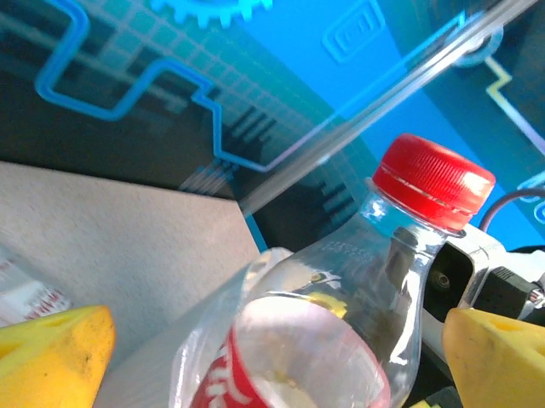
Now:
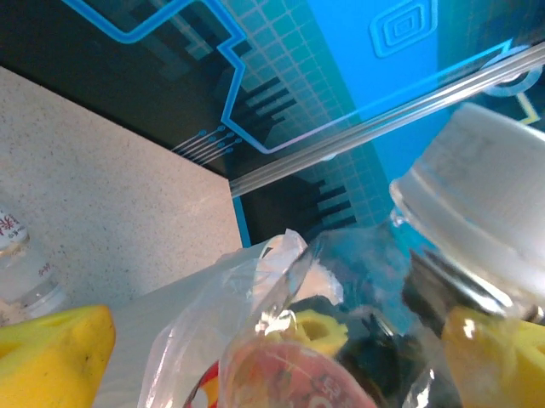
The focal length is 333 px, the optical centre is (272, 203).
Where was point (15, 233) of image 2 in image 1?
[62, 303]
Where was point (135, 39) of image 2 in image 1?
[120, 112]
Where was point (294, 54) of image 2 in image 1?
[261, 84]
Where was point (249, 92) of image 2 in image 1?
[230, 125]
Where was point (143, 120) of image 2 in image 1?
[146, 173]
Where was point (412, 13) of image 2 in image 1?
[358, 19]
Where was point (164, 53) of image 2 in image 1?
[148, 116]
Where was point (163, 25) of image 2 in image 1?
[140, 96]
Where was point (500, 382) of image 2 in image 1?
on the gripper
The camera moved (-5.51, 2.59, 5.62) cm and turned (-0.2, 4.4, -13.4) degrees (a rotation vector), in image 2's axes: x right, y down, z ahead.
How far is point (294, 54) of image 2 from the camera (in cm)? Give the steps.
Same point in image 1: (261, 84)
Lens distortion: small
With the camera's turn undone = (261, 84) rotated by (0.2, -4.4, 13.4) degrees = (264, 80)
Shift in x = 264 − 294 = -30 px
Pixels from centre = 264 − 272 = -8 px
Depth = (focal length × move right − pixels from centre × move ahead) / shift = (333 × (-5.51) − (-8) × 5.62) / (-30) = (-1834.83 − (-44.96)) / (-30) = -1789.87 / (-30) = 59.7 cm
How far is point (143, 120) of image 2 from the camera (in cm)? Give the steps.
Same point in image 1: (146, 173)
Lens distortion: small
With the camera's turn undone = (146, 173) rotated by (0.2, -4.4, 13.4) degrees = (127, 139)
Shift in y = 139 − 120 = 19 px
Pixels from centre = 139 − 203 = -64 px
Depth = (focal length × move down − pixels from centre × move ahead) / shift = (333 × 2.59 − (-64) × 5.62) / 19 = (862.47 − (-359.68)) / 19 = 1222.15 / 19 = 64.3 cm
